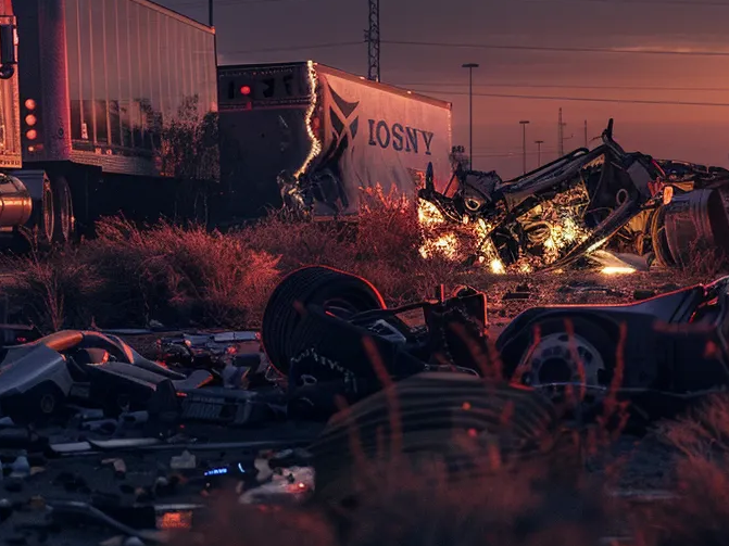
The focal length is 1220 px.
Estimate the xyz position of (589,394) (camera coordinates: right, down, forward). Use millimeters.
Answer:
(1098, 594, 5902)

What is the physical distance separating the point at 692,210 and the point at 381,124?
45.7 feet

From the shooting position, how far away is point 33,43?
20539 mm

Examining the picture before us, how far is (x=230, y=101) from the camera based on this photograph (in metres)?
26.9

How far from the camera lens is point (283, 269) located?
14.9m

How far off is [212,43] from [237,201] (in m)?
5.21

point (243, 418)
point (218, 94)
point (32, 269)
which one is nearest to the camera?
point (243, 418)

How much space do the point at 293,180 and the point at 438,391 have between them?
21183mm

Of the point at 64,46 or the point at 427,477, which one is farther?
the point at 64,46

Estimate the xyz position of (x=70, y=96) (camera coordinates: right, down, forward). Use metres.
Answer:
(-5.02, -3.04, 21.16)

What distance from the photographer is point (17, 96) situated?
67.4ft

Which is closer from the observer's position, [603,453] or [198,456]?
[603,453]

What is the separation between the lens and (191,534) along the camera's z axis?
2.64 meters

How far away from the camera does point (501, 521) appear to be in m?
2.67

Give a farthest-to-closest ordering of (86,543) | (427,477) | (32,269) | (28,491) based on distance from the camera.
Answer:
(32,269) > (28,491) > (86,543) > (427,477)

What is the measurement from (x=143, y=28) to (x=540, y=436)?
22.3 metres

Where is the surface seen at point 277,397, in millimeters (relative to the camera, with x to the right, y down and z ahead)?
(-492, 712, 7041)

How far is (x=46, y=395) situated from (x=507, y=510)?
462cm

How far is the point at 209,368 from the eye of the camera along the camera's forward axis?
28.5ft

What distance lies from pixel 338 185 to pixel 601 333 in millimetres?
19926

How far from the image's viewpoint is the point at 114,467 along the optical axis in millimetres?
5633

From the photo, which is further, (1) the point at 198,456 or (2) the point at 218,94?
(2) the point at 218,94

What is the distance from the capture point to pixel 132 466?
582cm
